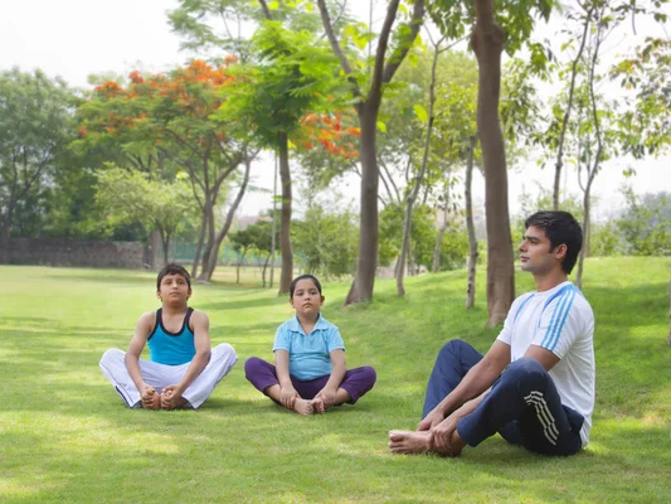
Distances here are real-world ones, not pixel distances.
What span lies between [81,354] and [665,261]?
1162cm

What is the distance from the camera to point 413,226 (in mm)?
35037

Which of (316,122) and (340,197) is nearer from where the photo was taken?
(316,122)

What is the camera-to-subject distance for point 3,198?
6496 cm

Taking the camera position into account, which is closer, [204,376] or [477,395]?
[477,395]

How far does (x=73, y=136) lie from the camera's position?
6135 centimetres

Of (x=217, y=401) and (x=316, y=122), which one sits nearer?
(x=217, y=401)

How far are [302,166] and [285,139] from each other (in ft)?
63.1

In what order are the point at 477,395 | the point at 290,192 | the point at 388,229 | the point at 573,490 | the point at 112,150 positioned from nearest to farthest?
the point at 573,490, the point at 477,395, the point at 290,192, the point at 388,229, the point at 112,150

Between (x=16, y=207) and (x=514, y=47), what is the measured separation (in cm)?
5889

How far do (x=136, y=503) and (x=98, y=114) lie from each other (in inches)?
1355

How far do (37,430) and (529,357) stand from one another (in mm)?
2985

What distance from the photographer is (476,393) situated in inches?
200

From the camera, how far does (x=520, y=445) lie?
5.15m

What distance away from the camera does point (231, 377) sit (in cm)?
892

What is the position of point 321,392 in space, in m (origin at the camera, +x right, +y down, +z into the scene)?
(-0.10, 1.01, 6.61)

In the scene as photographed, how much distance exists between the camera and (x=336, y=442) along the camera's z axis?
210 inches

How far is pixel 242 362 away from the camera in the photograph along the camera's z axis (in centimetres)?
1038

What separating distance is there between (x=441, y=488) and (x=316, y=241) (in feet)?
110

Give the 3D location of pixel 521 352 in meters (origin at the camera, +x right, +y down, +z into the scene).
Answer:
(1.00, 0.53, 4.89)

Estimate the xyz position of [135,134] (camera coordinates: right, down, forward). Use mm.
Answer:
(-7600, -4470, 34913)

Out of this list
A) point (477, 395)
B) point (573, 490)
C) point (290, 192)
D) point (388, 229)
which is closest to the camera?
point (573, 490)

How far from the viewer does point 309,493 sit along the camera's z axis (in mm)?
4048
